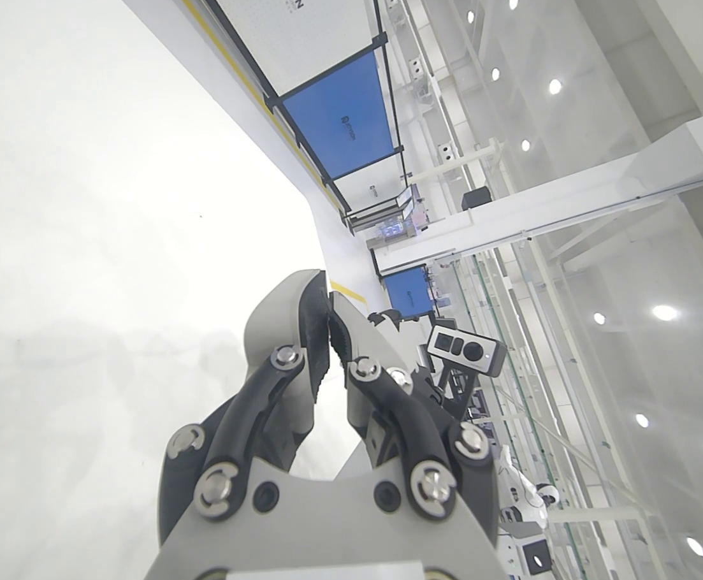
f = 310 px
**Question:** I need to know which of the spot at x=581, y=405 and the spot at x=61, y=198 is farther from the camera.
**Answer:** The spot at x=581, y=405 sits farther back.

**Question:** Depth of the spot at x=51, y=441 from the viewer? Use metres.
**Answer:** The depth is 0.137 m.

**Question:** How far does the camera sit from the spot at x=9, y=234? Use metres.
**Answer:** Its depth is about 0.143 m.

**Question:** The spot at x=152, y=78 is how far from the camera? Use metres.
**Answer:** Looks like 0.290 m.

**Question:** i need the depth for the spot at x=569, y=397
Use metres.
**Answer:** 4.258 m from the camera.

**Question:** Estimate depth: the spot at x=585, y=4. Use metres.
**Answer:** Close to 2.782 m.

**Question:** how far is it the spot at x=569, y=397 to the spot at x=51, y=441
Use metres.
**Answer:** That's roughly 5.402 m.

